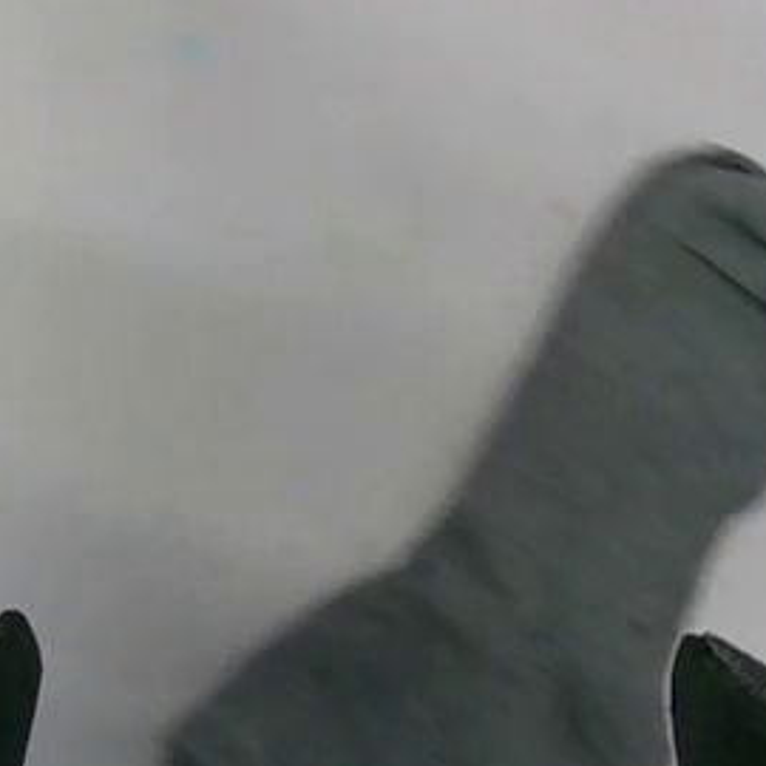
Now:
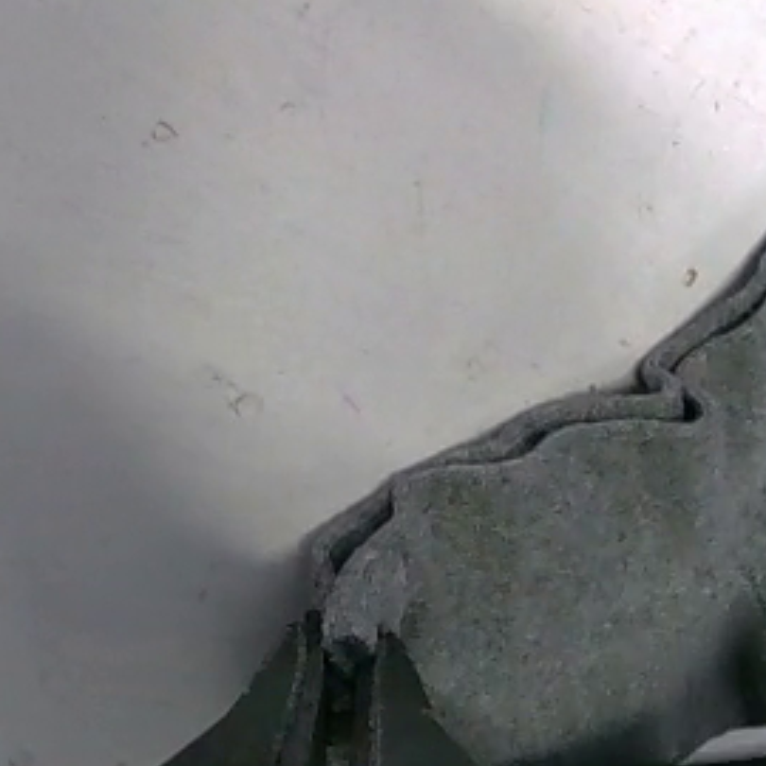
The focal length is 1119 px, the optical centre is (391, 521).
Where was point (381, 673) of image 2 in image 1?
on the gripper
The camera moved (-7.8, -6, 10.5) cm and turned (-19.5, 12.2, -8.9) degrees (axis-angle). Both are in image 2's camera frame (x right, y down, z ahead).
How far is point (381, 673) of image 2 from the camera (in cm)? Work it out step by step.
Match in image 1: it moves with the camera, so can't triangulate
Depth by eye ~ 12.3 cm
